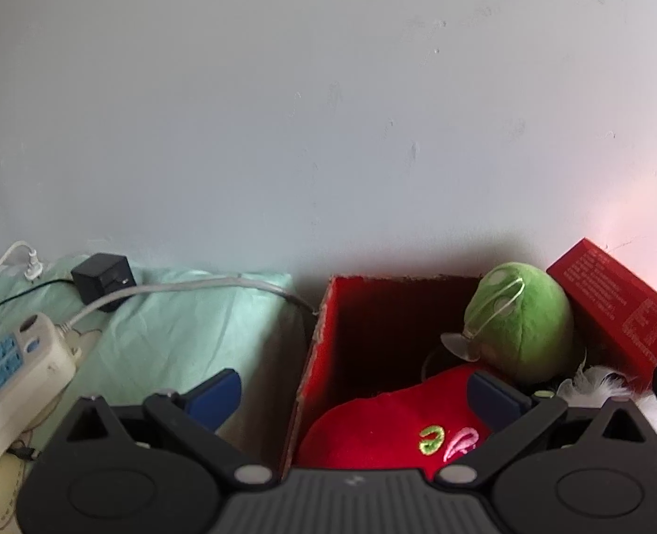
Question: Is the camera closer to the spot at 257,16 than to the spot at 627,259? (Y/N)
Answer: Y

Question: how far away is the spot at 466,31 from the camera in this shot
I need it in cm. Leave out the unit.
Answer: 19.2

Question: Is the spot at 286,239 nearer the camera than the spot at 281,391, or is it the reverse?
Answer: spot at 281,391

Question: distance camera the spot at 253,245
I need it in cm. Leave out the unit.
Answer: 31.2

Question: Give the depth of the spot at 273,180 relative to the camera. I need it in cm. Leave out the unit.
Answer: 27.8

